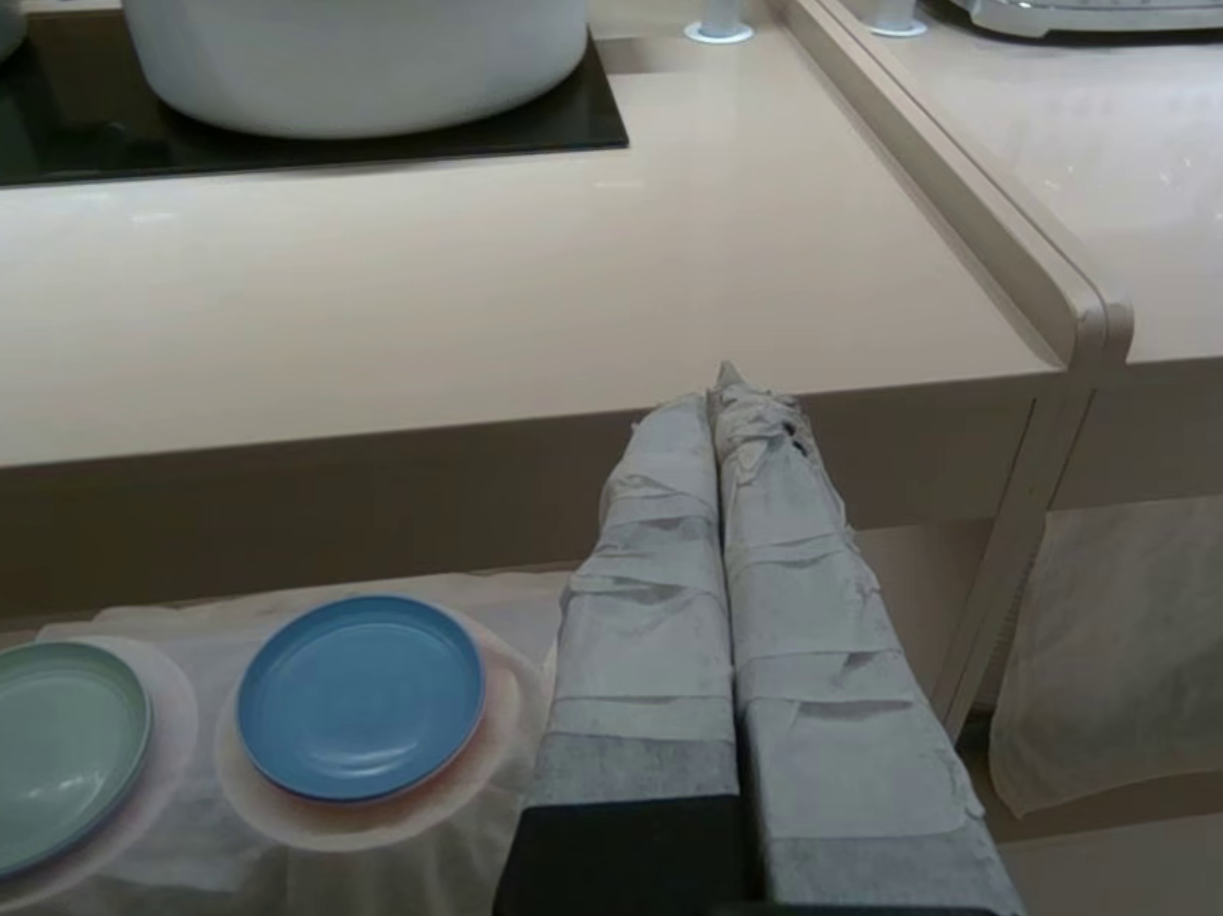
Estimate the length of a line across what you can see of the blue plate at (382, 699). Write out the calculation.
Real span ≈ 19.2 cm
Endpoints: (238, 699), (483, 699)
Apparent span = 483 - 238 = 245 px
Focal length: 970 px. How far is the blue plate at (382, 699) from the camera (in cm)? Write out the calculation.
Distance = focal length * real span / apparent span = 970 * 19.2 / 245 = 76.0 cm
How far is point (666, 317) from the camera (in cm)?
46.3
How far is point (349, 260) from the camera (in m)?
0.503
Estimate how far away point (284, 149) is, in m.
0.611
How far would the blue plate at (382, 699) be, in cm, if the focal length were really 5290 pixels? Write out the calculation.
Distance = focal length * real span / apparent span = 5290 * 19.2 / 245 = 414.6 cm
